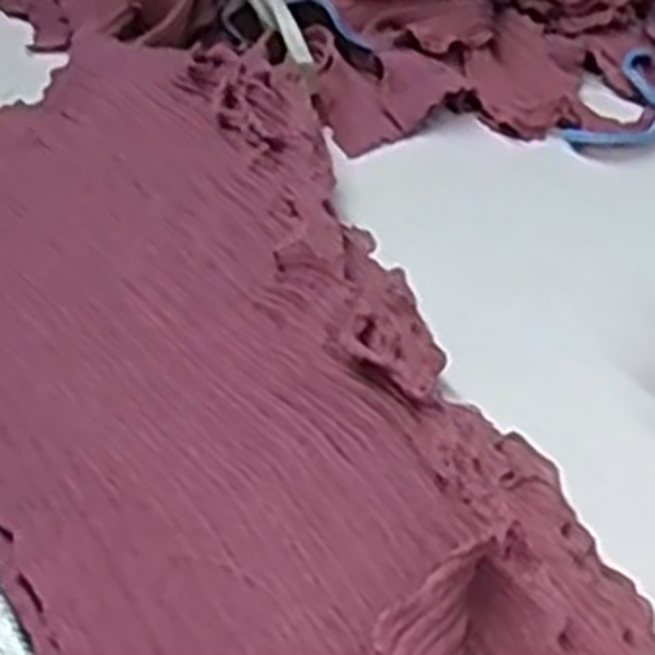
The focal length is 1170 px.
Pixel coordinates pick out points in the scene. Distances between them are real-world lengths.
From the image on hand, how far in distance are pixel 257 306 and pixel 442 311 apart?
0.077 meters

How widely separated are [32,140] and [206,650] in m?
0.285

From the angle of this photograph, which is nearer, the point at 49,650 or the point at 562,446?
the point at 49,650

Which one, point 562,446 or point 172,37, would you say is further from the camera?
point 172,37

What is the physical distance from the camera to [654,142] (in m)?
0.560

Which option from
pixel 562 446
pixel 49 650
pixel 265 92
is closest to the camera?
pixel 49 650

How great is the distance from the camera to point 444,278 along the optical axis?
47.7 cm

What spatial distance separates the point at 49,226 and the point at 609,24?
317 mm

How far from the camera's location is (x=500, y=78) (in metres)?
0.589

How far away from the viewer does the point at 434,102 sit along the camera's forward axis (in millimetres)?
567

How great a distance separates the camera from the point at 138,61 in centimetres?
57.2

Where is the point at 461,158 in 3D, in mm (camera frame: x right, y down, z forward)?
(64, -81, 556)

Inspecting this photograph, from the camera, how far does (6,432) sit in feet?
1.264

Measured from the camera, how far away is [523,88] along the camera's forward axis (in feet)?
1.941

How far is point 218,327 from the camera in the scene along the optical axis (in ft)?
1.396

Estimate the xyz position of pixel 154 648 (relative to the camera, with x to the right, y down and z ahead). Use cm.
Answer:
(-4.7, 8.7, 32.2)

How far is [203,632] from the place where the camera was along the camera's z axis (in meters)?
0.320

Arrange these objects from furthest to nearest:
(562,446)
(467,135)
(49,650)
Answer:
(467,135) → (562,446) → (49,650)

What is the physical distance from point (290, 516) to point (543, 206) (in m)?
0.235

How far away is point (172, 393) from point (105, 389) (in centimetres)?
2.3

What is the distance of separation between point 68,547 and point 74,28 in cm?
38.1

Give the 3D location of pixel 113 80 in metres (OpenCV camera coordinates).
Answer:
(-0.104, -0.121, 0.561)

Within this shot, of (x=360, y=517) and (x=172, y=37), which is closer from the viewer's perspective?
(x=360, y=517)
